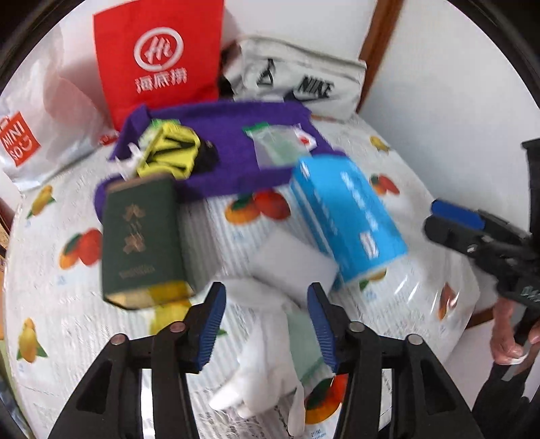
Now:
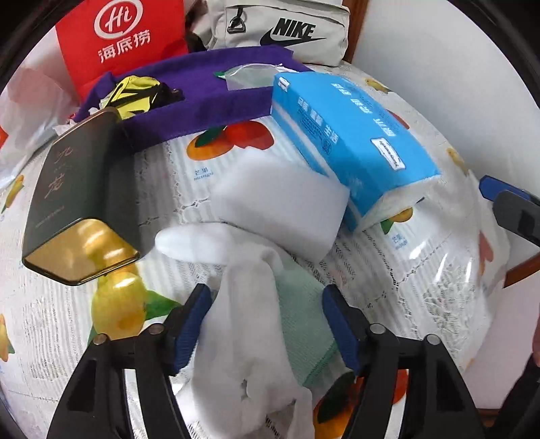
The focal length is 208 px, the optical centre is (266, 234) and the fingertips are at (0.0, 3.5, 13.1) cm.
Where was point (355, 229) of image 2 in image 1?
[340, 288]
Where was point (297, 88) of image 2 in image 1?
[315, 181]
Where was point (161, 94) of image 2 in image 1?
[200, 151]
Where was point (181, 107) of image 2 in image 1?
[222, 178]
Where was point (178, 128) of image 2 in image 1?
[217, 193]
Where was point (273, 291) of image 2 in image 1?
[286, 327]
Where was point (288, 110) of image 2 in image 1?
[304, 192]
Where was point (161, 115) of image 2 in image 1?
[206, 182]
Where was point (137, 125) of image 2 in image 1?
[186, 186]
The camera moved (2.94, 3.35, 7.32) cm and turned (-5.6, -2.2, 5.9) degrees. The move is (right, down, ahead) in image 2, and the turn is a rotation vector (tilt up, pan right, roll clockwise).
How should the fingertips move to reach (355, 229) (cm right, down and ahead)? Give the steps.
Same point in image 1: (340, 288)
Lens distortion: too large to triangulate
Depth ≈ 14.2 cm
Right of the camera ≈ 6.5 cm
Down from the camera ≈ -0.4 cm
From the fingertips = (right, down, depth) - fingertips = (6.5, -0.4, 14.2) - (0.0, 3.5, 13.1) = (6.5, -3.9, 1.1) cm
Is that point where the fingertips would close? no
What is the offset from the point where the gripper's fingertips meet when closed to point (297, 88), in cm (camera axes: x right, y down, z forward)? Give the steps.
Same point in image 1: (315, 181)
Lens distortion: too large to triangulate
Depth ≈ 14.1 cm
Right of the camera ≈ 2.6 cm
Down from the camera ≈ -12.2 cm
From the fingertips = (right, down, depth) - fingertips = (2.6, -12.2, 14.1) - (0.0, 3.5, 13.1) = (2.6, -15.7, 1.0) cm
Is that point where the fingertips would close? no
